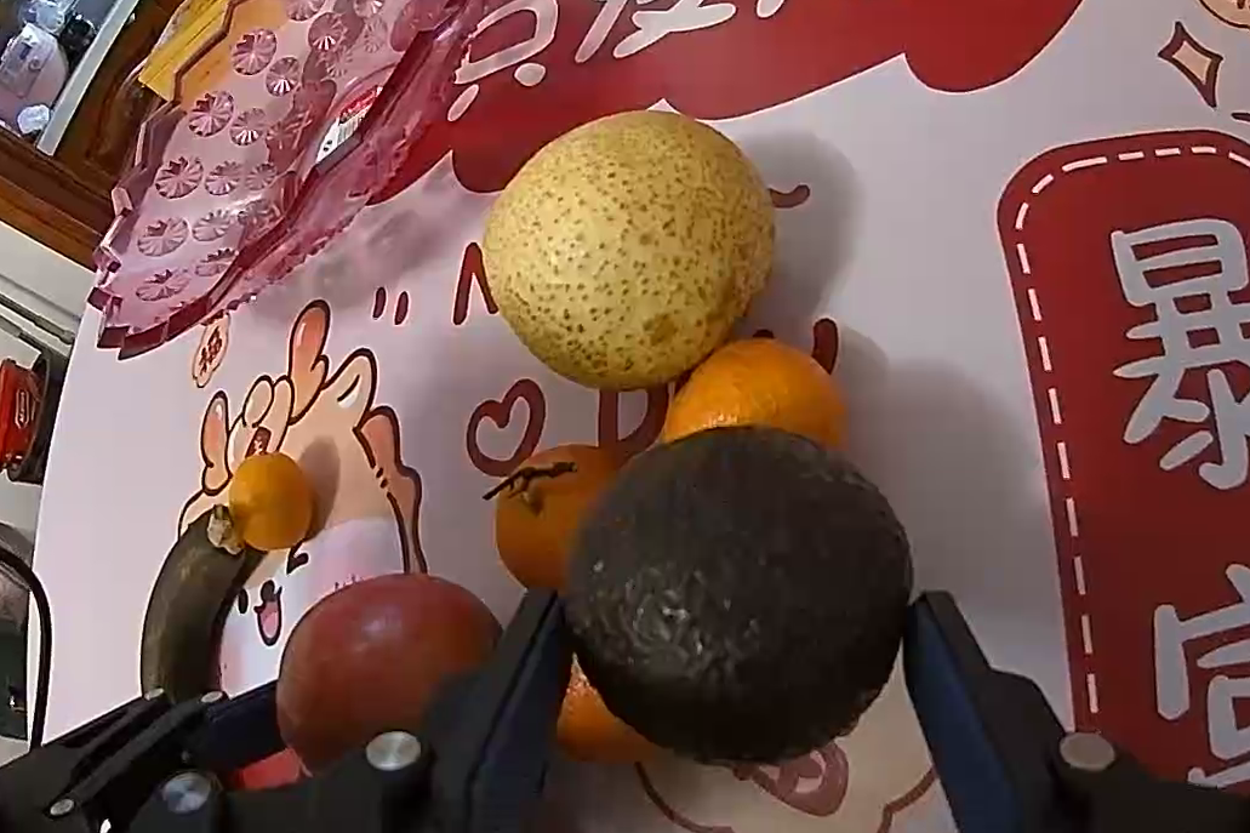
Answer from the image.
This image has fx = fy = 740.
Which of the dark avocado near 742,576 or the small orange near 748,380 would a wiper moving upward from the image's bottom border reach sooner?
The dark avocado.

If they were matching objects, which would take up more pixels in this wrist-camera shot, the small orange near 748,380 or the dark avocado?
The dark avocado.

